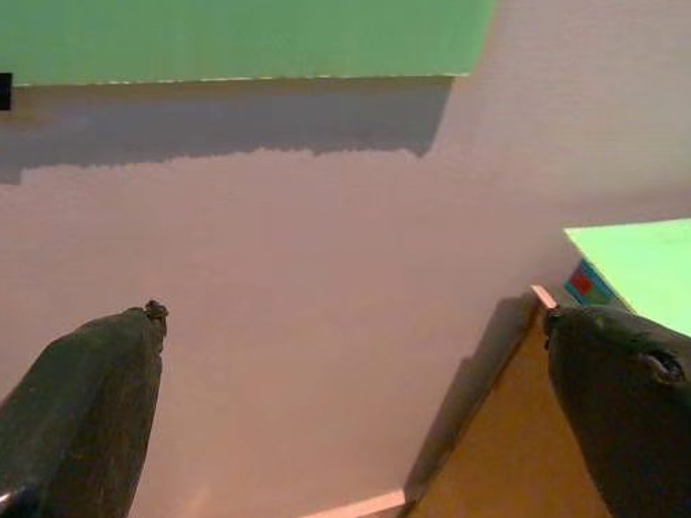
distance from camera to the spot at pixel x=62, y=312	341 millimetres
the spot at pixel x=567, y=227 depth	476 millimetres
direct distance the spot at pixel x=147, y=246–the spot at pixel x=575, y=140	305 millimetres
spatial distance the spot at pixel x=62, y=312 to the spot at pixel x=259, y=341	150 millimetres
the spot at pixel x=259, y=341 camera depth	439 millimetres
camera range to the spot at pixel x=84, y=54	232 millimetres
